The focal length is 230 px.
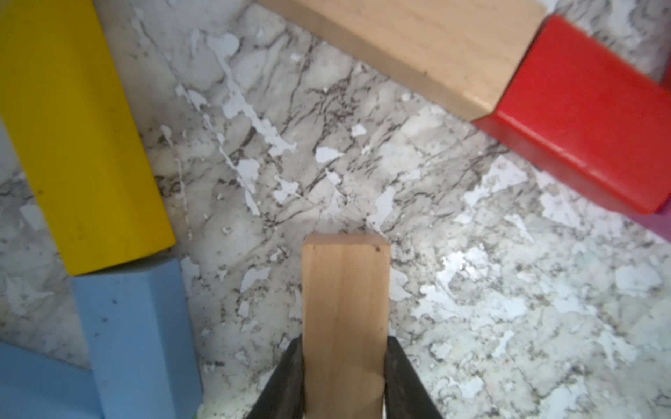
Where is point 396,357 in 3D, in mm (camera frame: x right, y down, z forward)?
(19, 45, 79)

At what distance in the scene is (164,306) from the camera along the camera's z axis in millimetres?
85

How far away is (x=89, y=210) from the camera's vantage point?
0.075 metres

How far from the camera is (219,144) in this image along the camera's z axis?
0.086m

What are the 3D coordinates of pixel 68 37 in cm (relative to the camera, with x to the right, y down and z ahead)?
(-7.8, -4.8, 6.8)

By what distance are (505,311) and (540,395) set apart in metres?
0.043

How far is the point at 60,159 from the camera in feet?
0.238

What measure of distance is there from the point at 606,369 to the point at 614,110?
10.2 cm

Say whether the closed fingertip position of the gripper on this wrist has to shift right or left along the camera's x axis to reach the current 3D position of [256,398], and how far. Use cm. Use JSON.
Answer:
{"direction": "left", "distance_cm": 3.7}

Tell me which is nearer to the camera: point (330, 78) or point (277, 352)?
point (330, 78)

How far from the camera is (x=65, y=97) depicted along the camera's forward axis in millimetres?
69

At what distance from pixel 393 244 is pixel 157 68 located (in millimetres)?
103

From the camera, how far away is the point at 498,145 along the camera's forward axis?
0.084 metres

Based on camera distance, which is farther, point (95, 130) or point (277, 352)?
point (277, 352)

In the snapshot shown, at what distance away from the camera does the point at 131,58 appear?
0.267ft

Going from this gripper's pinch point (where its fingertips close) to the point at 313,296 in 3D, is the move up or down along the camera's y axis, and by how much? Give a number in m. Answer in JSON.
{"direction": "up", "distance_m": 0.026}

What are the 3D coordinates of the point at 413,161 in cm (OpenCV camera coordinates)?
(2.7, -1.8, 8.5)

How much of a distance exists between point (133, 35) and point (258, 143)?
5.3 centimetres

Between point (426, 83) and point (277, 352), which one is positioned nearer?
point (426, 83)

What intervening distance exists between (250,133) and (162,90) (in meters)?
0.034

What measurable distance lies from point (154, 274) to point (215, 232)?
23mm

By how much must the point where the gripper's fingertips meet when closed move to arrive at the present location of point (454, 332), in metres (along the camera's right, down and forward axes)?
(0.048, -0.004, 0.002)

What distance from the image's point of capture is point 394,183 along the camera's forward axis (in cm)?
8.7

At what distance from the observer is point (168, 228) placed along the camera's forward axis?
87 mm

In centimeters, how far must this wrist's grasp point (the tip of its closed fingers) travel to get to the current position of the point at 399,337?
2.5
